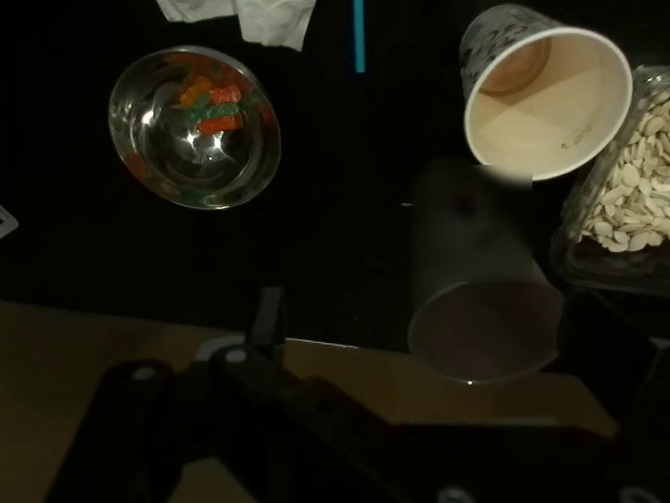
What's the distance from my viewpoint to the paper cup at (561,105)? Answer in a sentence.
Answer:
From where the picture was taken, the paper cup at (561,105) is about 0.347 meters away.
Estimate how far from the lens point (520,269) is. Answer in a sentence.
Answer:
Relative to the camera, point (520,269) sits at a depth of 0.290 meters.
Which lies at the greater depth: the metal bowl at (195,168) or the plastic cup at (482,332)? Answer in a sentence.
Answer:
Between the metal bowl at (195,168) and the plastic cup at (482,332), the more distant from the lens is the metal bowl.
